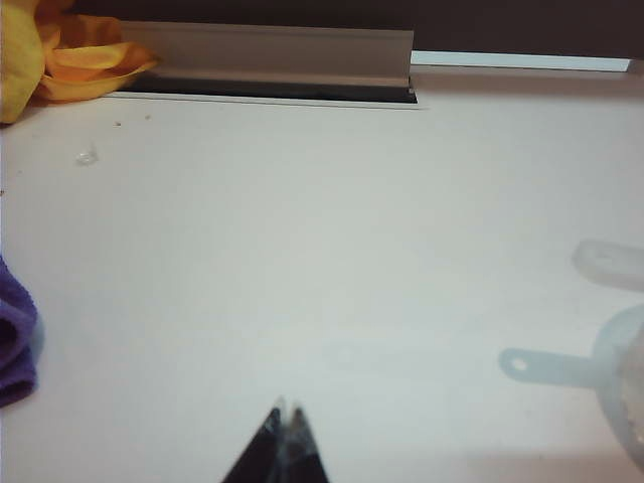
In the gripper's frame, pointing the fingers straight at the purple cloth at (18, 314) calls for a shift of 147 mm to the left and 62 mm down.
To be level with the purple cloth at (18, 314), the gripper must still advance 116 mm.
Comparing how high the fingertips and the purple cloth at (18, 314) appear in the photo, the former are lower.
